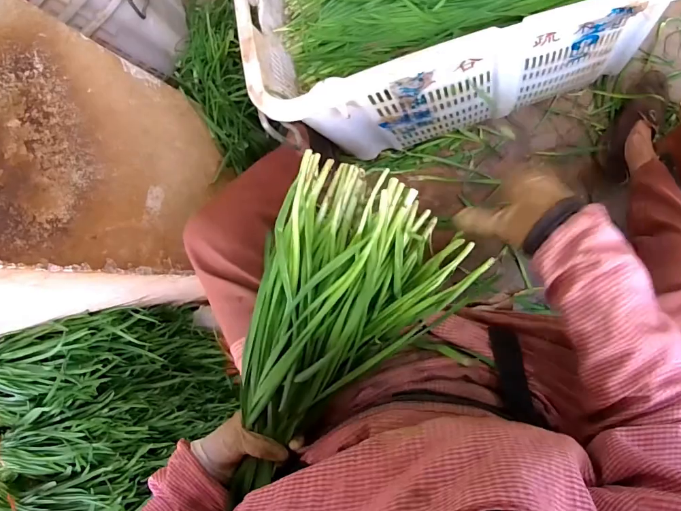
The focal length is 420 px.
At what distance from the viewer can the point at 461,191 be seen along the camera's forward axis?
2.584 ft

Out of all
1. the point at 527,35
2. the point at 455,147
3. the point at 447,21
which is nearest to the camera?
the point at 527,35

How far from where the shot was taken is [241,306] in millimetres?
467

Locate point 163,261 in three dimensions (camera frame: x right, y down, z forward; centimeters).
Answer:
(-25.1, 1.4, 55.6)

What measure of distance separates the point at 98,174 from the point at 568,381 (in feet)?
2.05

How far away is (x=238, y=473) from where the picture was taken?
374 millimetres

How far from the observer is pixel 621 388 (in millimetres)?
268

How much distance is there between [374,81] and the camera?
47.1cm

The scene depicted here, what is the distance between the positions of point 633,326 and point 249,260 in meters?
0.39

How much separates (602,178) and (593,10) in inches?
16.06

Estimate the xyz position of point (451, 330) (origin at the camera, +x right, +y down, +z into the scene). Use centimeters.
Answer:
(12.0, 8.4, 44.2)

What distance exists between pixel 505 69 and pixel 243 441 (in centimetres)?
56.9

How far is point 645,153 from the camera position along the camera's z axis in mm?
566

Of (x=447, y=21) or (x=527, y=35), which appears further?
(x=447, y=21)

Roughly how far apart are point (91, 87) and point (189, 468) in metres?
0.52

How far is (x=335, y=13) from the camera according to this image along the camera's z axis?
611 millimetres

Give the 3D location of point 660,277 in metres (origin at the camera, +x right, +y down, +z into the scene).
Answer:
(0.339, 0.034, 0.351)

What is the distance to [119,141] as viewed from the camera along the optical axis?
538 millimetres

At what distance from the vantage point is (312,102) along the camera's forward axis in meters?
0.51

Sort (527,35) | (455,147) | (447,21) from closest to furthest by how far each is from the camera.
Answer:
(527,35), (447,21), (455,147)

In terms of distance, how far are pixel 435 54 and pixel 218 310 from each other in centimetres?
40.3
